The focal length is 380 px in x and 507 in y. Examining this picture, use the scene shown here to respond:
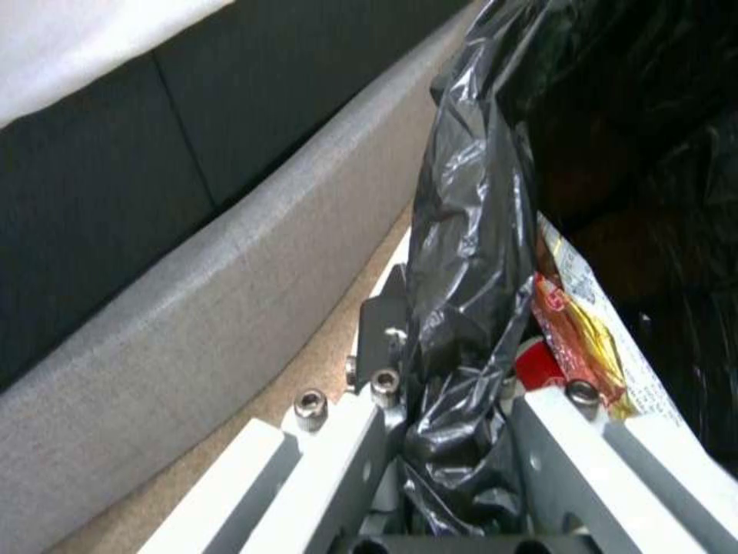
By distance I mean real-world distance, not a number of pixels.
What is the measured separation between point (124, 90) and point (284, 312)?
229 millimetres

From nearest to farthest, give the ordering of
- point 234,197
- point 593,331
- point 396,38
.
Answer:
point 593,331, point 234,197, point 396,38

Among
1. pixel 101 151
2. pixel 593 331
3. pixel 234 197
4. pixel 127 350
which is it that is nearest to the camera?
pixel 593 331

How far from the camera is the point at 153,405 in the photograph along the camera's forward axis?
0.38 metres

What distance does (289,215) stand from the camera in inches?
15.36

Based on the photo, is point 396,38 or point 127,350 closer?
point 127,350

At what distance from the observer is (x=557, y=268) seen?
0.633 ft

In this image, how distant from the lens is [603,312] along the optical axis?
182 mm

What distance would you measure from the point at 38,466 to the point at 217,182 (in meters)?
0.25

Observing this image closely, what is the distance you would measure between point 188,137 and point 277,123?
3.62 inches

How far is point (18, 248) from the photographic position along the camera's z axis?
258 millimetres

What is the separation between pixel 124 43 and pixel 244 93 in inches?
4.21

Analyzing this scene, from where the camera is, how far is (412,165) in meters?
0.59

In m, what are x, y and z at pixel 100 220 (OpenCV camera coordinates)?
(-0.212, -0.037, 0.292)

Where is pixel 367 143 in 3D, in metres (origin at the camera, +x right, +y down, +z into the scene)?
(-0.001, -0.127, 0.456)

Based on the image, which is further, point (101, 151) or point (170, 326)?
point (170, 326)

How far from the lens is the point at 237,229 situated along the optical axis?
366 mm

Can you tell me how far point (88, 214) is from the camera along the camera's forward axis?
0.934 ft

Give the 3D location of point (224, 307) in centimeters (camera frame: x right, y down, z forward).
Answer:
(-14.5, 1.9, 37.7)

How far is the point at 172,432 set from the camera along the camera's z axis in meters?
0.41

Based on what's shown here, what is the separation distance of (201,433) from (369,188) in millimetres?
307

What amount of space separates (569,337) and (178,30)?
1.007ft
